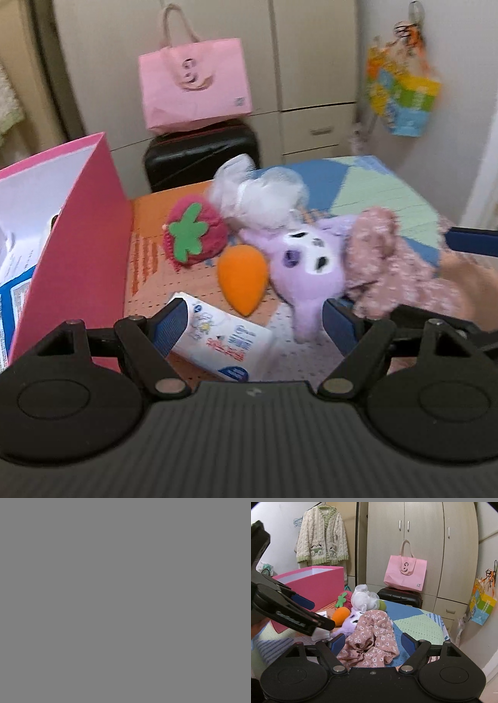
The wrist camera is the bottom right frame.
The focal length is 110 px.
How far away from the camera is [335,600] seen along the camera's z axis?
386 millimetres

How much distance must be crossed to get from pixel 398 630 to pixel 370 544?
3.145 feet

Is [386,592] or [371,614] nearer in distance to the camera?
[371,614]

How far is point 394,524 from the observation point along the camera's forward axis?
0.784m

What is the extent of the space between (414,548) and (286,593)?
95.6cm

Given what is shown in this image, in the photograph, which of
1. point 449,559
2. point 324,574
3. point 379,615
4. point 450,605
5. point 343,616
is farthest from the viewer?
point 450,605

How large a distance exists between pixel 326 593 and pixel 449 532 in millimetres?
1003

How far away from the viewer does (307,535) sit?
2.406 ft

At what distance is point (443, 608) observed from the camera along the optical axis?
0.919m

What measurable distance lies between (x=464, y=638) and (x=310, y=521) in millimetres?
1696

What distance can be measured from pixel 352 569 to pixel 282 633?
3.860 ft

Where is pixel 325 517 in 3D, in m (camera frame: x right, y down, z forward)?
(-0.456, -0.907, 0.795)

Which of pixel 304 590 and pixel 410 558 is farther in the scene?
pixel 410 558

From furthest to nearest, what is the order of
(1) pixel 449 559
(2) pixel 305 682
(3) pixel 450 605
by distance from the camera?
(3) pixel 450 605, (1) pixel 449 559, (2) pixel 305 682

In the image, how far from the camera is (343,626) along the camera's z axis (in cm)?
22.2

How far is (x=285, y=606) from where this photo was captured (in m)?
0.089

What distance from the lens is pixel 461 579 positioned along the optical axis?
2.441 ft

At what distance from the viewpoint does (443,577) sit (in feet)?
2.671

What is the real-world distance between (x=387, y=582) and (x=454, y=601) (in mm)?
636

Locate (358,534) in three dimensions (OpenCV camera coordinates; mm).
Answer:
(-149, -818, 1050)

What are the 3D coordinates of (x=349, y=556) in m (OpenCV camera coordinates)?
(-0.262, -0.606, 1.207)

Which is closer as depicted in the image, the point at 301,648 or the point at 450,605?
the point at 301,648

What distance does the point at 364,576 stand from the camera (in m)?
1.359
